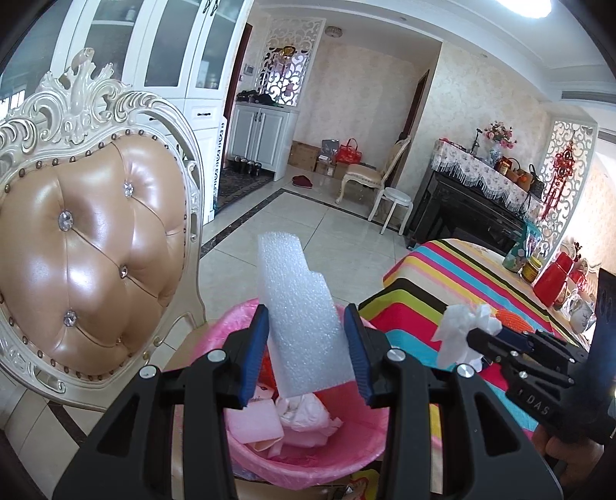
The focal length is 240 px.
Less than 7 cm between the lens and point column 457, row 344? No
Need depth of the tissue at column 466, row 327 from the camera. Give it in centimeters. I'd estimate 15.9 cm.
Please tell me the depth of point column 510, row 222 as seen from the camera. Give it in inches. The camera is 78.1 in from point column 510, row 222.
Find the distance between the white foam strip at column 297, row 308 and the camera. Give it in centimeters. The camera is 12.6 cm from the white foam strip at column 297, row 308.
